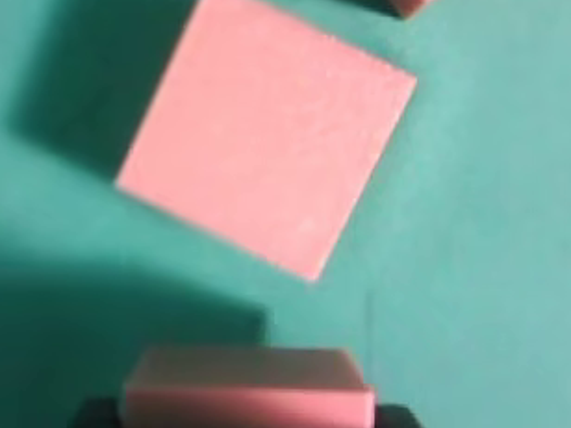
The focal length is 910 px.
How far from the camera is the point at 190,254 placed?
151 millimetres

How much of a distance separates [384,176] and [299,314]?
0.088ft

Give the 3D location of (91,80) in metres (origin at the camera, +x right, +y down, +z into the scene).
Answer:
(-0.032, -0.022, 0.148)

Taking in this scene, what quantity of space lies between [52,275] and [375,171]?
0.06 meters

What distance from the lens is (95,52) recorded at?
148 mm

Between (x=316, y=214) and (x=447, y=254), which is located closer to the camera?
(x=316, y=214)

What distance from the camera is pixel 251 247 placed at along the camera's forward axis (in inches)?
4.74

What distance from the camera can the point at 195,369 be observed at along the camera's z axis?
0.12 m

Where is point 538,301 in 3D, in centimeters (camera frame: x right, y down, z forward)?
(4.1, 1.4, 15.1)

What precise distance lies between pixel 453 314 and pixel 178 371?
54 millimetres

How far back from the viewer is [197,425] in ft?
0.35

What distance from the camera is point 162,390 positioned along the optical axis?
0.353 ft

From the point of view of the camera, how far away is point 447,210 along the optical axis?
0.15 m

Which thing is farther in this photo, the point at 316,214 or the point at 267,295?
the point at 267,295

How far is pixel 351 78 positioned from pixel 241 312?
0.05 metres

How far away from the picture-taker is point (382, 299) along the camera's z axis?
0.15 metres

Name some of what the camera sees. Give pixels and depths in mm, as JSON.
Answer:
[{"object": "held cube", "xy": [245, 386], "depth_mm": 109}]
